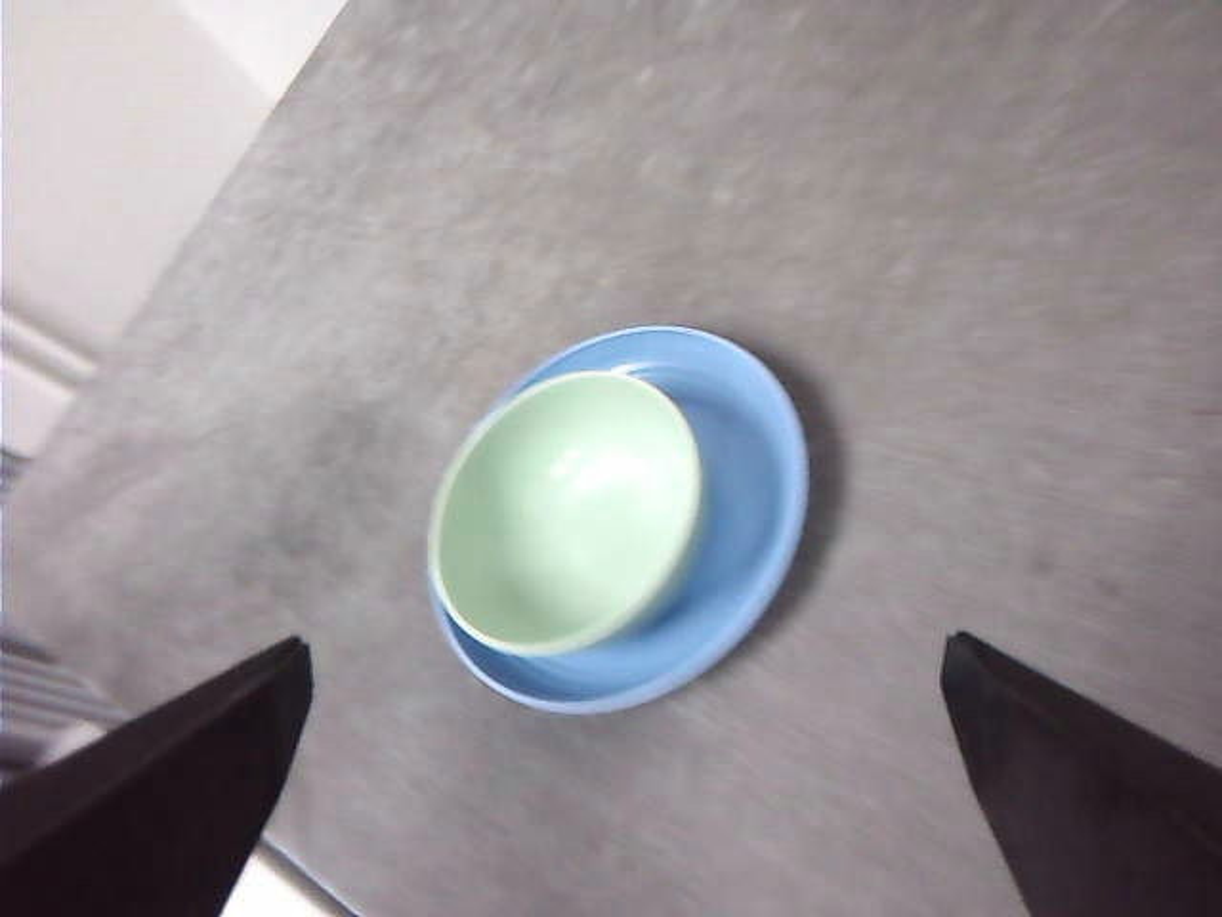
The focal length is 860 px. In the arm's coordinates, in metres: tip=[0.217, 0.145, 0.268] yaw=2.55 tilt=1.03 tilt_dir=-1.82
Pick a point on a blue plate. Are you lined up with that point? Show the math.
Blue plate: pixel (739, 411)
Going straight down, the gripper lands at: (962, 875)
Offset right in the picture ≈ -0.058 m
Offset up in the picture ≈ 0.205 m
Picture right, in the arm's axes = (cos(yaw), sin(yaw)) = (cos(2.55), sin(2.55)) = (-0.830, 0.558)
Picture up, in the arm's axes = (-sin(yaw), cos(yaw)) = (-0.558, -0.830)
Move = offset right · picture right + offset up · picture up = -0.058 · (-0.830, 0.558) + 0.205 · (-0.558, -0.830) = (-0.066, -0.203) m
New position = tip + move = (0.217, 0.145) + (-0.066, -0.203) = (0.151, -0.058) m
Length of the move = √((-0.066)² + (-0.203)²) = 0.213 m
Lined up (within 0.02 m)? 0.213 ≥ 0.02, so no
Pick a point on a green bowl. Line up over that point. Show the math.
Green bowl: pixel (566, 511)
Going straight down, the gripper lands at: (962, 875)
Offset right in the picture ≈ -0.155 m
Offset up in the picture ≈ 0.173 m
Picture right, in the arm's axes = (cos(yaw), sin(yaw)) = (cos(2.55), sin(2.55)) = (-0.830, 0.558)
Picture up, in the arm's axes = (-sin(yaw), cos(yaw)) = (-0.558, -0.830)
Move = offset right · picture right + offset up · picture up = -0.155 · (-0.830, 0.558) + 0.173 · (-0.558, -0.830) = (0.032, -0.230) m
New position = tip + move = (0.217, 0.145) + (0.032, -0.230) = (0.249, -0.085) m
Length of the move = √(0.032² + (-0.230)²) = 0.232 m
Lined up to begin with (within 0.02 m)? 0.232 ≥ 0.02, so no
